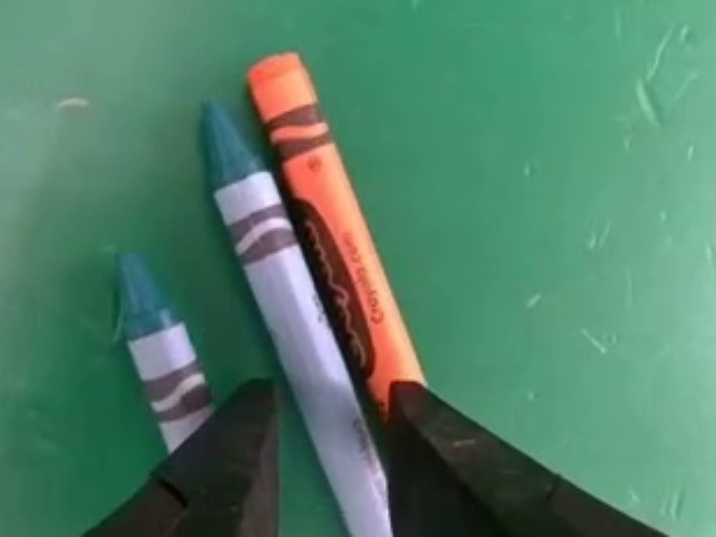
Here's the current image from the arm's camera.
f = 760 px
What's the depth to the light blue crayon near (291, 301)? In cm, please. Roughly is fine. approximately 11 cm
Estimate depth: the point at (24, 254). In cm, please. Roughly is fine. approximately 10 cm
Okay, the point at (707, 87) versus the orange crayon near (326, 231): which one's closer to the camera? the orange crayon near (326, 231)
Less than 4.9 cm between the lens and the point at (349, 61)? no
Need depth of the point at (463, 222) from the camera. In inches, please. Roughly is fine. approximately 5 in
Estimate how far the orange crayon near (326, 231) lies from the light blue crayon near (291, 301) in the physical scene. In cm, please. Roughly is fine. approximately 1 cm
